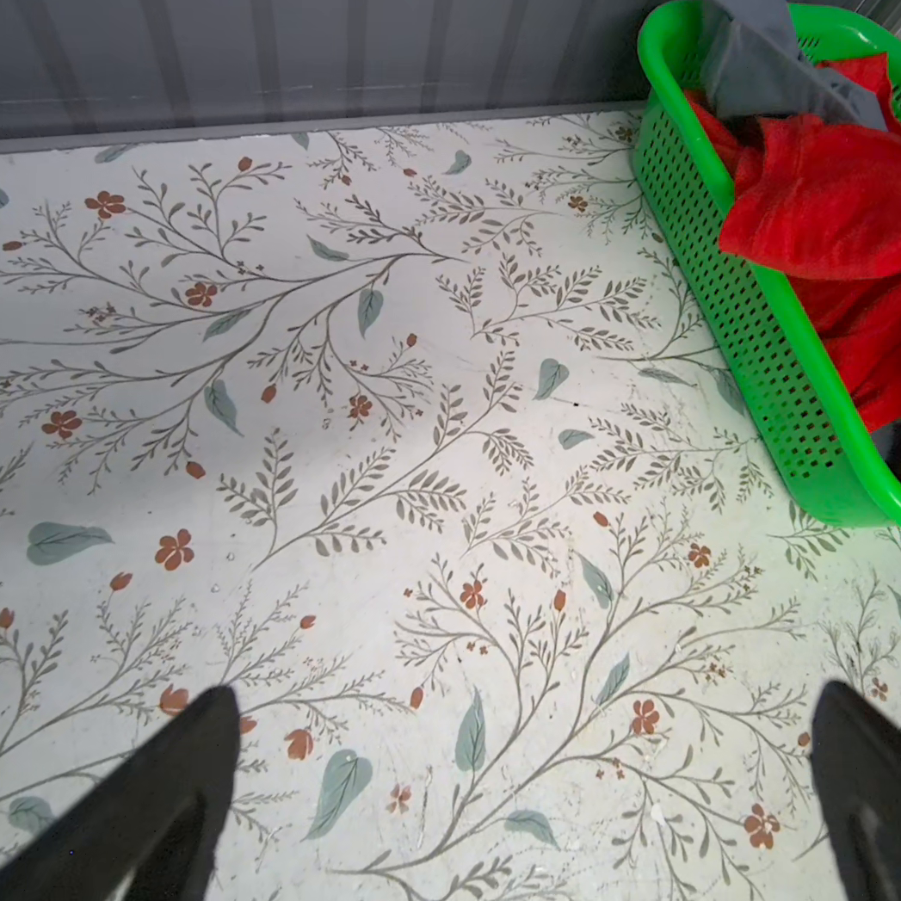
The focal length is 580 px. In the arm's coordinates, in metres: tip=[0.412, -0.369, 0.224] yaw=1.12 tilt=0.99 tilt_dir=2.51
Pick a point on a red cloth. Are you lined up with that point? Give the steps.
Red cloth: pixel (869, 212)
Spot straight below the gripper: (397, 727)
Offset right in the image ≈ 0.181 m
Offset up in the image ≈ 0.194 m
Image right, in the arm's axes = (cos(yaw), sin(yaw)) = (cos(1.12), sin(1.12)) = (0.436, 0.900)
Image up, in the arm's axes = (-sin(yaw), cos(yaw)) = (-0.900, 0.436)
Move = offset right * image right + offset up * image up = 0.181 * (0.436, 0.900) + 0.194 * (-0.900, 0.436) = (-0.096, 0.247) m
New position = tip + move = (0.412, -0.369) + (-0.096, 0.247) = (0.316, -0.122) m
Length of the move = sqrt((-0.096)^2 + 0.247^2) = 0.265 m
Lined up (within 0.02 m)? 0.265 >= 0.02, so no
